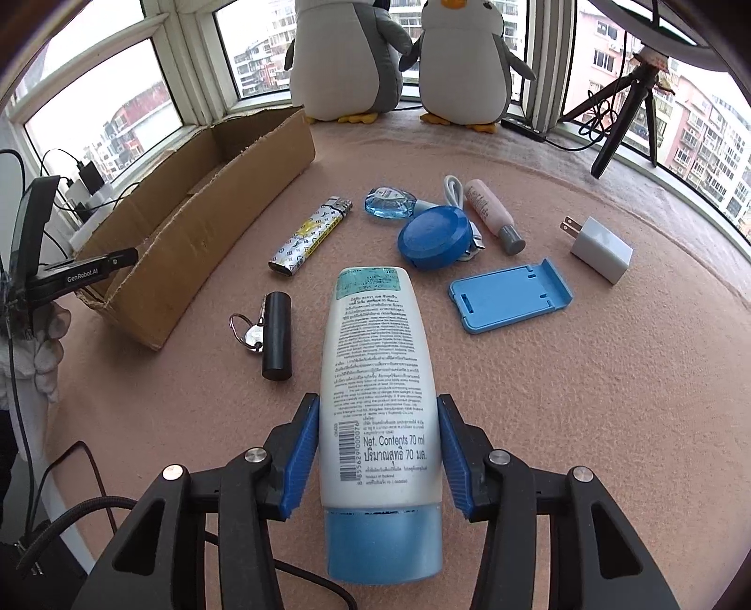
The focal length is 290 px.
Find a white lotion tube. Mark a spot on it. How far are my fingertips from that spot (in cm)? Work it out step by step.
Where the fingertips would meet: pixel (379, 406), depth ~ 12.9 cm
White lotion tube: pixel (378, 375), depth ~ 10.2 cm
Ahead = object depth - fingertip depth = 10.2 - 12.9 = -2.7 cm
Right of the fingertips ~ -0.1 cm
Down from the fingertips ~ -1.9 cm
Straight-line distance = sqrt(ahead**2 + right**2 + down**2) = sqrt((-2.7)**2 + (-0.1)**2 + (-1.9)**2) = 3.3 cm
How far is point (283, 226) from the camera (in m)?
0.222
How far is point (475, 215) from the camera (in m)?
0.206
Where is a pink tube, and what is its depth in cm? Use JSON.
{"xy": [493, 216], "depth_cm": 18.5}
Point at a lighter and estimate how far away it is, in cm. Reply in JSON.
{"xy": [311, 234], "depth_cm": 19.7}
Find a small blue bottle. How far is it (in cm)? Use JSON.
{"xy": [386, 206], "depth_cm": 20.1}
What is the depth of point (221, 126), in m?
0.267
